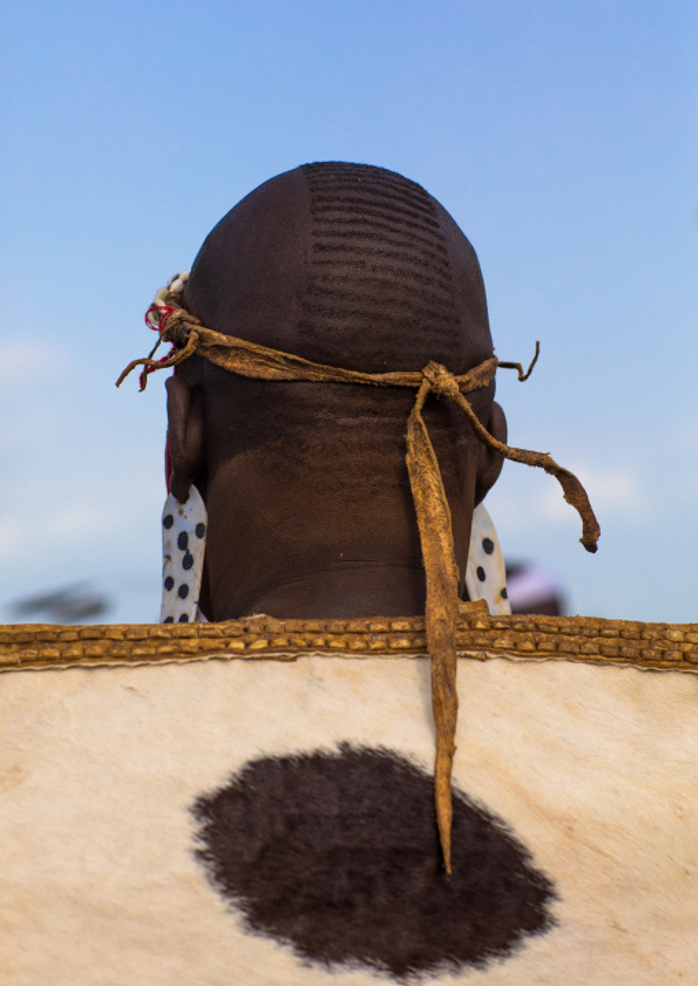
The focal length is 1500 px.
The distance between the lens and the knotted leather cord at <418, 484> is 67.2 cm.
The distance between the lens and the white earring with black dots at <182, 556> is 89.5 cm.
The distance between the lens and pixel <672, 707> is 61.5 cm.
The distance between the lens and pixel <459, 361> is 73.2 cm.
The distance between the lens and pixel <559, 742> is 58.9 cm.
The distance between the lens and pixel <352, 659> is 59.7 cm.
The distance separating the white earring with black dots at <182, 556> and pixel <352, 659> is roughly 31.6 cm.
